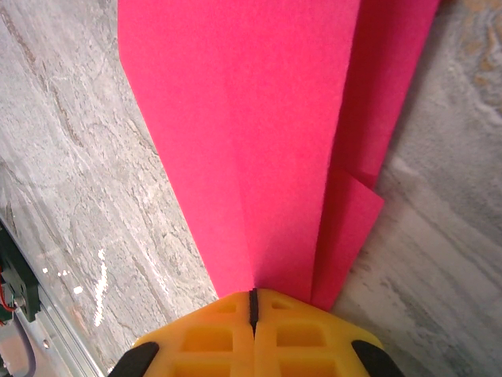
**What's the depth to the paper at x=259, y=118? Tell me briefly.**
Close to 2.9 inches.

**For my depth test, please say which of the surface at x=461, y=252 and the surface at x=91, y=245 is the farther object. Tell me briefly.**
The surface at x=91, y=245 is further away.

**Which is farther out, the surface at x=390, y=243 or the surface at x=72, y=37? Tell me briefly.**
The surface at x=72, y=37 is further.

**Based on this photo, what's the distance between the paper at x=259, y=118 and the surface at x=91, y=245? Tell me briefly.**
My estimate is 5.6 inches.

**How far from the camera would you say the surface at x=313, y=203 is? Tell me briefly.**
Roughly 2.8 inches from the viewpoint.

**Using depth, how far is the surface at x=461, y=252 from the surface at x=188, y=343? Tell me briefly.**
Around 2.3 inches, point to point.

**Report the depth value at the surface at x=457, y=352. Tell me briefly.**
Around 2.4 inches.

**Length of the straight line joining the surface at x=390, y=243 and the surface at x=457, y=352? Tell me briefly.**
I get 1.0 inches.

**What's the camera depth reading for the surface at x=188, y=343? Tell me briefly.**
Its depth is about 2.7 inches.

